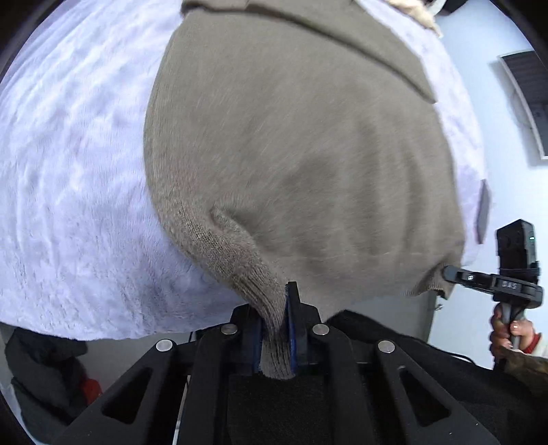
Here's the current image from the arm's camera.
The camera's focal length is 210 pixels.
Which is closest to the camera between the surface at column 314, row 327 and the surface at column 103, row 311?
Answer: The surface at column 314, row 327 is closer.
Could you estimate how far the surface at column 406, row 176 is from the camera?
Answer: It's roughly 18.4 cm from the lens.
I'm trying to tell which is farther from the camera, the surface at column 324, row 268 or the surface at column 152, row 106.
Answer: The farther one is the surface at column 324, row 268.
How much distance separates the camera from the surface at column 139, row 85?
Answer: That's 11.8 cm.
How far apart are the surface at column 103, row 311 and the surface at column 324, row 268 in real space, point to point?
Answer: It comes to 17.5 cm.
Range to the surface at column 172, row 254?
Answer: Approximately 13.1 cm.
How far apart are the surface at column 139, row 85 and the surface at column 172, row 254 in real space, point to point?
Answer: My estimate is 14.8 cm.
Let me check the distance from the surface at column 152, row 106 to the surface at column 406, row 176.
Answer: Somewhere around 23.3 cm.
